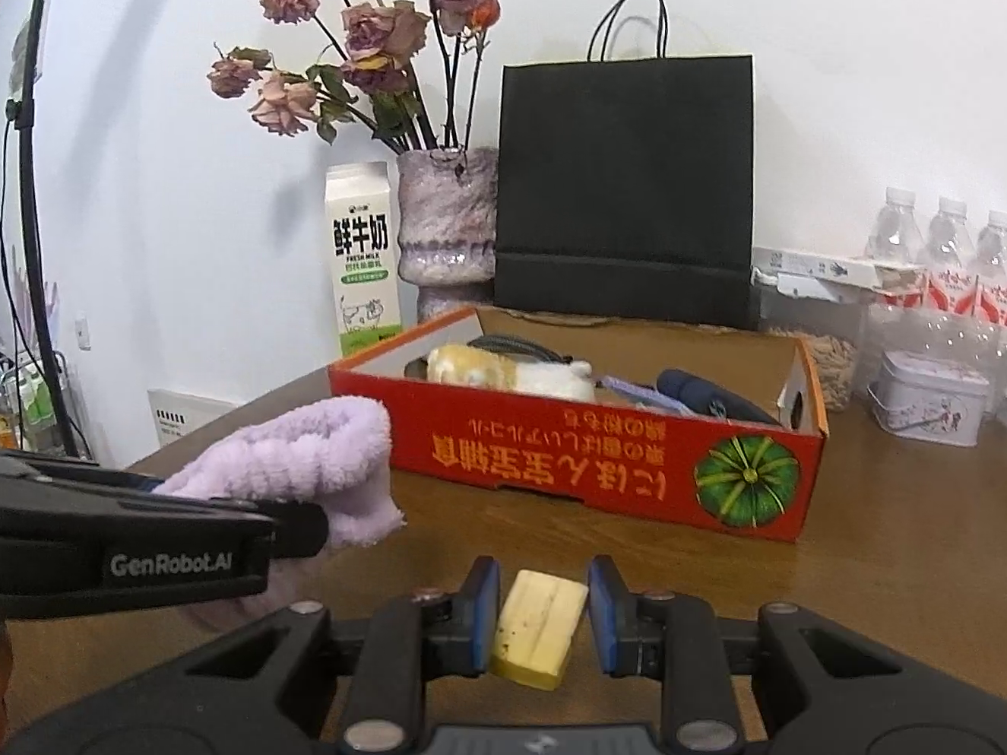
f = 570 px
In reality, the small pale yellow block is 1.6cm wide.
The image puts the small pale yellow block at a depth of 11.4cm.
